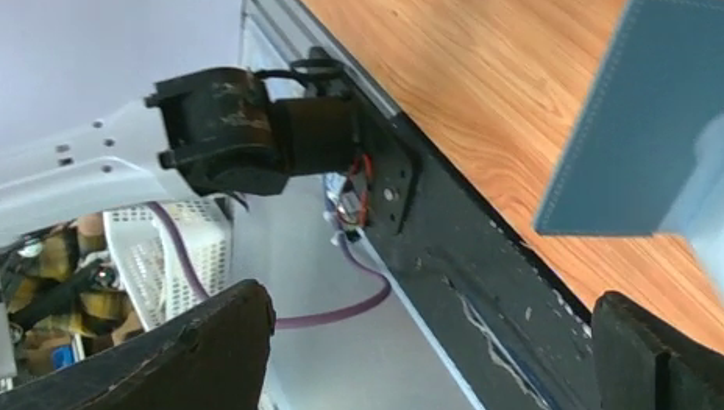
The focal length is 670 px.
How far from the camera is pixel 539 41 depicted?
353 mm

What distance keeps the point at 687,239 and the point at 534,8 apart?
15.4 centimetres

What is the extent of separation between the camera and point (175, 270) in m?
0.916

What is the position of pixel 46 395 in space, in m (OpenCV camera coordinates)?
(-0.040, 0.025, 0.092)

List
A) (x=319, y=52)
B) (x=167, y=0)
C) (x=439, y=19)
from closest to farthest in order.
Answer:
(x=439, y=19) < (x=319, y=52) < (x=167, y=0)

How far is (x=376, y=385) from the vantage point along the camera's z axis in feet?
1.963

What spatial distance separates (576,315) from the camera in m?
0.353

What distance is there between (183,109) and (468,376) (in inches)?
10.62

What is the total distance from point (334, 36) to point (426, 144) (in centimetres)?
17.0

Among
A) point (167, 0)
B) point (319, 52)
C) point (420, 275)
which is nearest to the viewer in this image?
point (420, 275)

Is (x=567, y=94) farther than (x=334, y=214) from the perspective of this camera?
No

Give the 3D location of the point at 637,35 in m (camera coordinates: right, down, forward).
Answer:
(0.088, -0.054, 0.204)

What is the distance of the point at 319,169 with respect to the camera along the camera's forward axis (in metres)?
0.537

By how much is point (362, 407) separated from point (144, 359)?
558 mm

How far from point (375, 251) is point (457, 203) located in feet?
0.453

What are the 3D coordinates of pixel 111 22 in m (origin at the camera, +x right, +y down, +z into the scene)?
(-0.258, -0.191, 0.743)

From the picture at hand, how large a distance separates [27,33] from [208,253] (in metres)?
0.362

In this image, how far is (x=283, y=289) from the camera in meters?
0.806

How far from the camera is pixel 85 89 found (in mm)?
776

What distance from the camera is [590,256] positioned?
0.336m

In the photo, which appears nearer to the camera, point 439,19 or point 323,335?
point 439,19

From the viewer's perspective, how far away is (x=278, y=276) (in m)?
0.816

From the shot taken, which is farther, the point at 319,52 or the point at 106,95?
the point at 106,95
